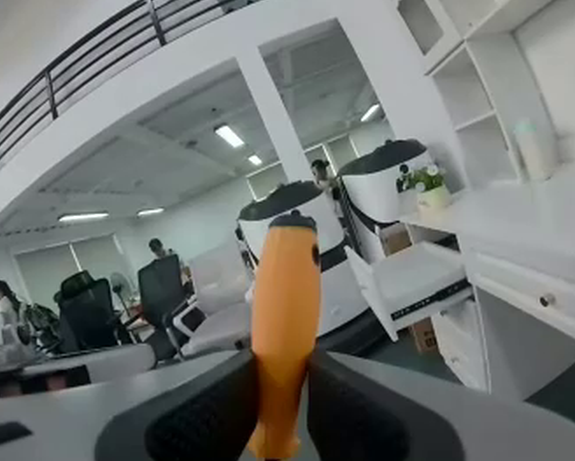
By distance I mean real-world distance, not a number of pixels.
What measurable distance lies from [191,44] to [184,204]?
3689 mm

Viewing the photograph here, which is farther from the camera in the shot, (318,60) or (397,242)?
(318,60)

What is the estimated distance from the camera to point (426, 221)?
813 millimetres

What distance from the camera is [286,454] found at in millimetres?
94

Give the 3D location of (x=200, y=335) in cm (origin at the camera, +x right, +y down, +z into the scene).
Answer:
(-55.9, 68.0, 160.5)

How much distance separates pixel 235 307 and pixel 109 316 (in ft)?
3.680

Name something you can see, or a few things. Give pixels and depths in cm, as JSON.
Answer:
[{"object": "orange-handled screwdriver", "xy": [283, 319], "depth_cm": 9.6}, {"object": "open white drawer", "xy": [430, 281], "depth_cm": 66.7}]

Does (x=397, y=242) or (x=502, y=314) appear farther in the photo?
(x=397, y=242)

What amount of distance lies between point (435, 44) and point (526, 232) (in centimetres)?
76.4

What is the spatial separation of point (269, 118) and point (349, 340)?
5.739 feet

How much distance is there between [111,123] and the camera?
210.2cm

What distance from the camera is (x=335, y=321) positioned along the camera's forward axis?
56.15 inches

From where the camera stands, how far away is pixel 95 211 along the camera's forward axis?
4.238 metres

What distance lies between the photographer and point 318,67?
3.205 metres

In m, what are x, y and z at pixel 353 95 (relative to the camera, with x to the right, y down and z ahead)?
(1.256, -2.581, 4.681)

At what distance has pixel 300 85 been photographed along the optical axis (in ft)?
11.679

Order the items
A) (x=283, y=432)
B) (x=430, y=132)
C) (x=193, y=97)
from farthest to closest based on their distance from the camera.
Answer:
(x=193, y=97) > (x=430, y=132) > (x=283, y=432)

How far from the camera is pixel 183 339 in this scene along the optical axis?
1649 mm
